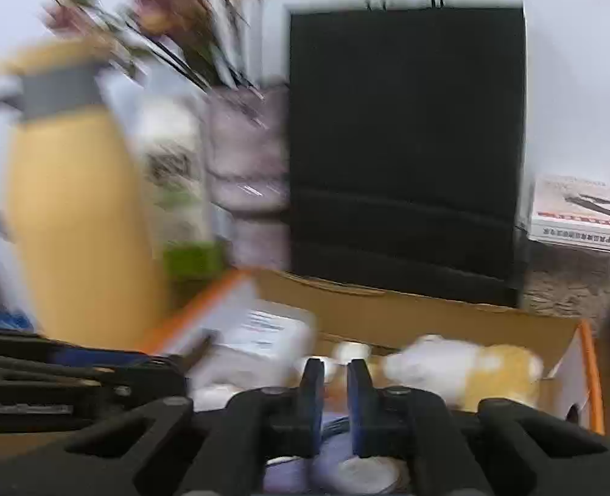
In this picture, how far from the camera is pixel (313, 209)? Report lengths in meters. Tell me briefly.
Answer: Pixel (313, 209) appears at a camera distance of 0.502 m.
Which one is closer up, pixel (299, 55) or pixel (578, 393)? Answer in a sentence.
Answer: Checking pixel (299, 55) against pixel (578, 393), the one with less depth is pixel (578, 393).
Guess how far pixel (466, 255) is from the lens. Report lengths in meters. Answer in a sentence.
Answer: From the viewpoint of this photo, pixel (466, 255) is 0.430 m away.
Range to pixel (305, 9)? Report lengths in meters. Answer in a sentence.
Answer: As far as I can tell, pixel (305, 9) is 0.425 m from the camera.
What's the range from the camera to pixel (288, 153)? Report lengths in meters. Tell me briefly.
Answer: Measured from the camera, pixel (288, 153) is 0.493 m away.
depth of pixel (16, 89)
Report lengths in meters. Answer in a sentence.
Answer: From the viewpoint of this photo, pixel (16, 89) is 0.307 m away.
What is the Euclidean distance between pixel (466, 255) and pixel (299, 55)? Report lengths in meters. Answer in a sentence.
Answer: In the real scene, pixel (466, 255) and pixel (299, 55) are separated by 0.265 m, point to point.
